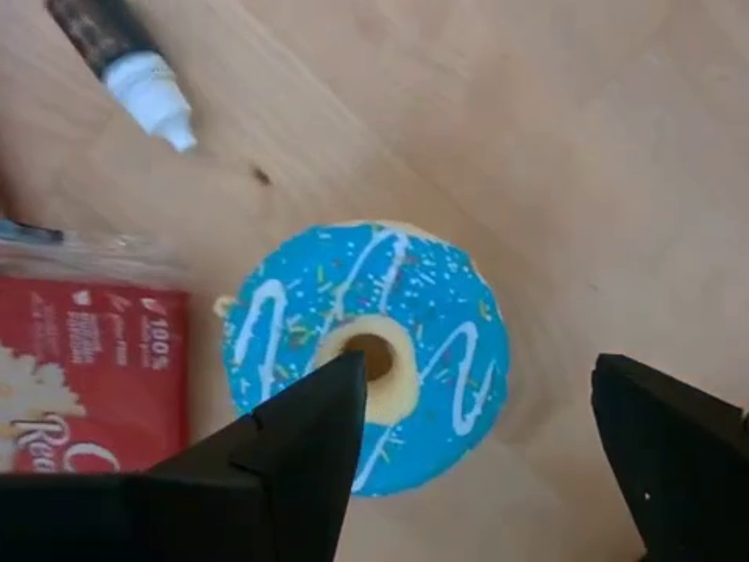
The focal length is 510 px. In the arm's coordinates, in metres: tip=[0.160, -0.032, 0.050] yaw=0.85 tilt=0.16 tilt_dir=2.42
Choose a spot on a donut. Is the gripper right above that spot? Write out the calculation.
Donut: at (365, 286)
Where the gripper would land: (466, 328)
Error right in the image ≈ -0.026 m
Error up in the image ≈ 0.013 m
Image right, in the arm's axes = (cos(yaw), sin(yaw)) = (cos(0.85), sin(0.85)) = (0.660, 0.751)
Image up, in the arm's axes = (-sin(yaw), cos(yaw)) = (-0.751, 0.660)
Move = error right · image right + error up · image up = -0.026 · (0.660, 0.751) + 0.013 · (-0.751, 0.660) = (-0.027, -0.011) m
Goal = tip + move = (0.160, -0.032) + (-0.027, -0.011) = (0.133, -0.043) m
Length of the move = √((-0.027)² + (-0.011)²) = 0.029 m
Lined up (within 0.02 m)? 0.029 ≥ 0.02, so no
